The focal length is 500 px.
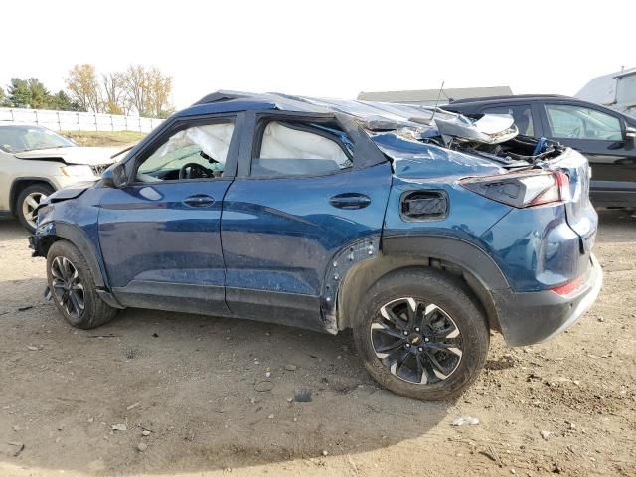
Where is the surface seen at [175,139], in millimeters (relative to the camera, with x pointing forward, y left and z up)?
(3717, 1056, 732)

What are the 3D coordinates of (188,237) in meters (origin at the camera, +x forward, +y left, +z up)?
(3.40, 0.88, 0.01)

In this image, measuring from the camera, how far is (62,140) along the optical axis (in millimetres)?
8578

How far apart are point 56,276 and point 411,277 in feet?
10.1

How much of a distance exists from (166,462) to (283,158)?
1871mm

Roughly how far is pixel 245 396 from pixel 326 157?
5.10 feet

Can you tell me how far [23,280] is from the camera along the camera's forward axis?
18.1 feet

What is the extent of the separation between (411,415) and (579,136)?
217 inches

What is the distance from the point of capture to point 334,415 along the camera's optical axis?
2842 mm

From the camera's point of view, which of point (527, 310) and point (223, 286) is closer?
point (527, 310)

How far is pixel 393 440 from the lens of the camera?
8.58 feet

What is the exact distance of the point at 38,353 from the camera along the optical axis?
3.79 metres

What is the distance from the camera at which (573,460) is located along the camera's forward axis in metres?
2.39

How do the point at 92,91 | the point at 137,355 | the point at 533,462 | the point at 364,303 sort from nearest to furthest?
1. the point at 533,462
2. the point at 364,303
3. the point at 137,355
4. the point at 92,91

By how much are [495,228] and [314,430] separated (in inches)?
56.9

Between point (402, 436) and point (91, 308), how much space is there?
8.86 feet

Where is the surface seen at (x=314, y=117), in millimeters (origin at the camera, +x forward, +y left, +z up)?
(3141, 22, 755)

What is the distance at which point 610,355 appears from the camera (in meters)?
3.36

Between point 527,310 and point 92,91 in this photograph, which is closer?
point 527,310

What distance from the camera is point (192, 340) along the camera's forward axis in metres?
3.93

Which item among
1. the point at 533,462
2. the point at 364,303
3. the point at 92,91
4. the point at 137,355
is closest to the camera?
the point at 533,462

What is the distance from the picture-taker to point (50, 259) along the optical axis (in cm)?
423

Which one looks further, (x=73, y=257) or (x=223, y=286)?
(x=73, y=257)
